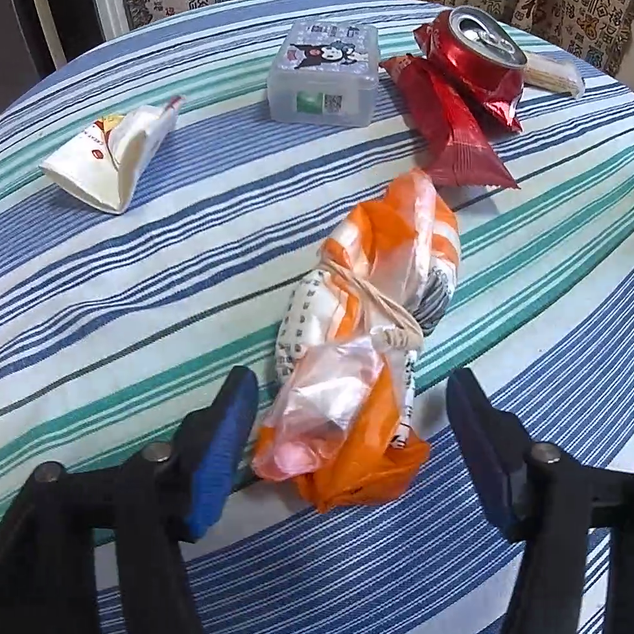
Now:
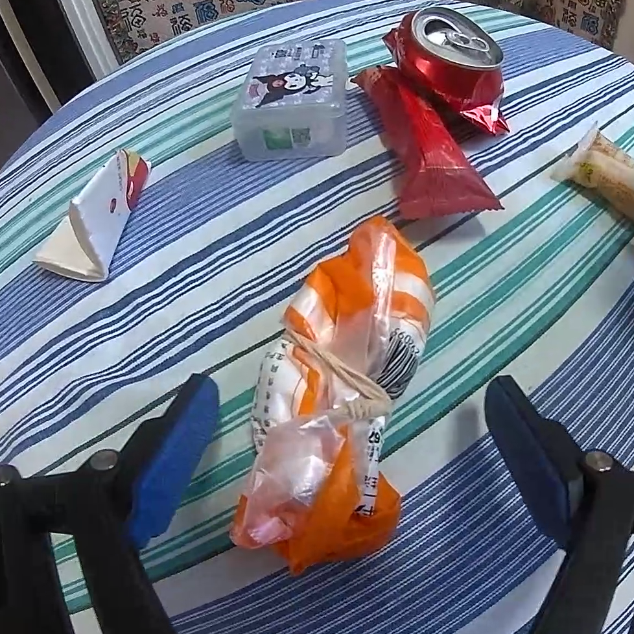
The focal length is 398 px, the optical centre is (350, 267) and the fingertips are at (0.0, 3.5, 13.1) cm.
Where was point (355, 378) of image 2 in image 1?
[393, 308]
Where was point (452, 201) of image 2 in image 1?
[476, 176]
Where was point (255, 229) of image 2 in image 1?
[279, 180]
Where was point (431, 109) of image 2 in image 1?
[458, 96]
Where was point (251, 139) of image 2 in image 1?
[282, 99]
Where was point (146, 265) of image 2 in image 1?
[162, 202]
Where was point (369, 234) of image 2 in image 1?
[411, 180]
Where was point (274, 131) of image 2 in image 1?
[308, 94]
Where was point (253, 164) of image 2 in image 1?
[279, 124]
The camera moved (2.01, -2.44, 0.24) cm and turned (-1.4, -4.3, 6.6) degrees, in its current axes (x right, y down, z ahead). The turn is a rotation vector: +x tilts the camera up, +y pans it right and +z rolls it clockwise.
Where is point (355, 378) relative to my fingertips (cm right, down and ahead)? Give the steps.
In image 1: (393, 308)
Lens distortion: small
With the camera's turn undone = (393, 308) rotated by (1.4, 4.3, -6.6) degrees = (427, 292)
Disparity in y = 292 − 378 = -86 px
Pixels from centre = 292 − 267 = 25 px
Depth = (focal length × move down − pixels from centre × move ahead) ÷ disparity = (398 × (-2.44) − 25 × 0.24) ÷ (-86) = (-971.12 − 6) ÷ (-86) = -977.12 ÷ (-86) = 11.4 cm
Right of the camera = (x − centre x) × depth ÷ focal length = (355 − 350) × 11.4 ÷ 398 = 0.1 cm
Down from the camera = (y − centre y) × depth ÷ focal length = (378 − 267) × 11.4 ÷ 398 = 3.2 cm
From the fingertips = (right, down, depth) − fingertips = (0.1, 3.2, 11.4) − (0.0, 3.5, 13.1) = (0.1, -0.3, -1.7) cm
Would the fingertips close on that exact spot? yes
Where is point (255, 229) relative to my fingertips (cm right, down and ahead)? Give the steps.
In image 1: (279, 180)
Lens distortion: small
With the camera's turn undone = (279, 180) rotated by (1.4, 4.3, -6.6) degrees = (299, 178)
Disparity in y = 178 − 229 = -51 px
Pixels from centre = 178 − 267 = -89 px
Depth = (focal length × move down − pixels from centre × move ahead) ÷ disparity = (398 × (-2.44) − (-89) × 0.24) ÷ (-51) = (-971.12 − (-21.36)) ÷ (-51) = -949.76 ÷ (-51) = 18.6 cm
Right of the camera ≈ -4.6 cm
Down from the camera ≈ -1.8 cm
From the fingertips = (right, down, depth) − fingertips = (-4.6, -1.8, 18.6) − (0.0, 3.5, 13.1) = (-4.6, -5.3, 5.5) cm
Would the fingertips close on that exact spot? no
